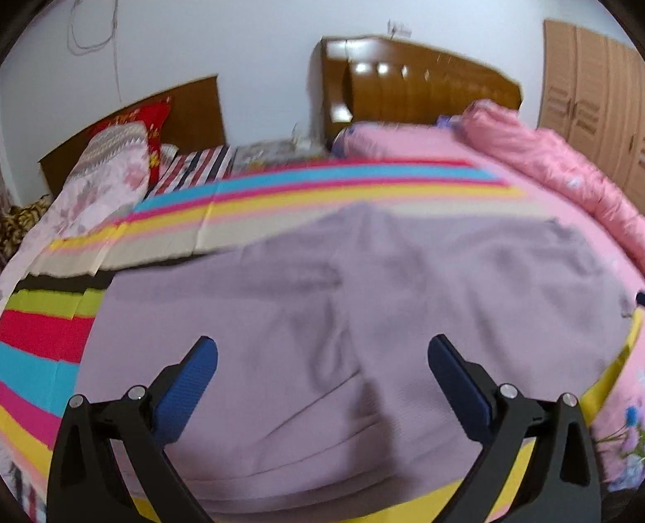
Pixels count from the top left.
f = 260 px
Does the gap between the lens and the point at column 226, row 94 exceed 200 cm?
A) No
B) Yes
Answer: A)
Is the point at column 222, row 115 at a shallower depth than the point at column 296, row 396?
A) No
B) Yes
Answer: A)
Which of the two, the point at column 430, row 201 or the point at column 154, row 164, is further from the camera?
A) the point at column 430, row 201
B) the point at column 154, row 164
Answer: B)
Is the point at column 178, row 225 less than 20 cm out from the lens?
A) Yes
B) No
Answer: B)
